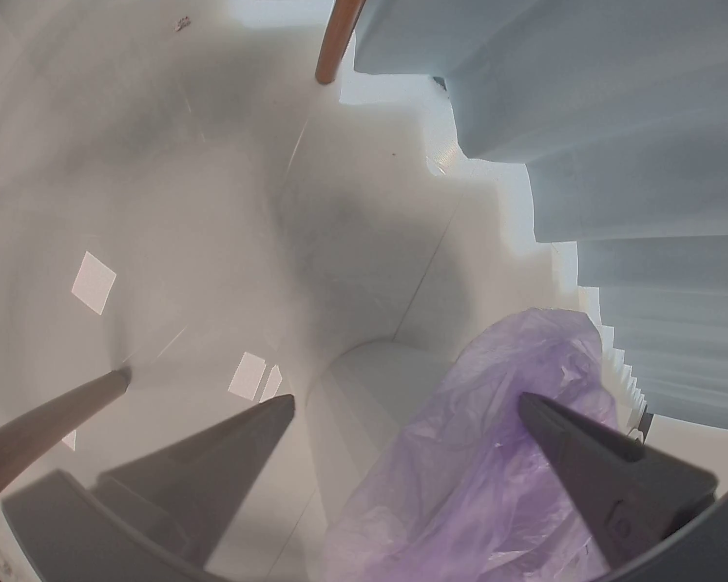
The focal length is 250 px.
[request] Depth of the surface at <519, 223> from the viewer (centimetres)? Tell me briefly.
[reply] Depth: 40.2 cm.
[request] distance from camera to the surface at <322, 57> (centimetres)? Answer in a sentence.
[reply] I'd estimate 22.7 cm.
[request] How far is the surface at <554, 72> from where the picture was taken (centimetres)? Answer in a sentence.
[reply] The camera is 14.7 cm from the surface at <554, 72>.
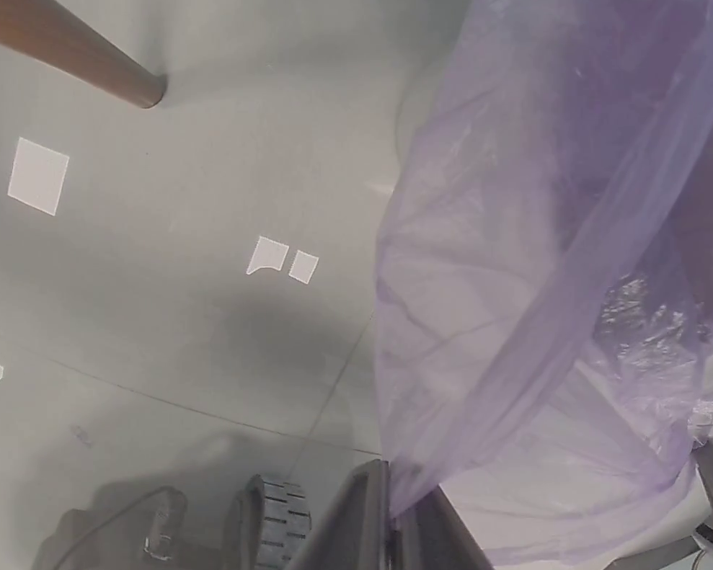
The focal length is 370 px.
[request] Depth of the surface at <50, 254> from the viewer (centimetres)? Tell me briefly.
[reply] Depth: 29.8 cm.
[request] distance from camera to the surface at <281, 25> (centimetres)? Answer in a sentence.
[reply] I'd estimate 27.5 cm.
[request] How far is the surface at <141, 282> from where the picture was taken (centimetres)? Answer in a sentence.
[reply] The camera is 32.5 cm from the surface at <141, 282>.
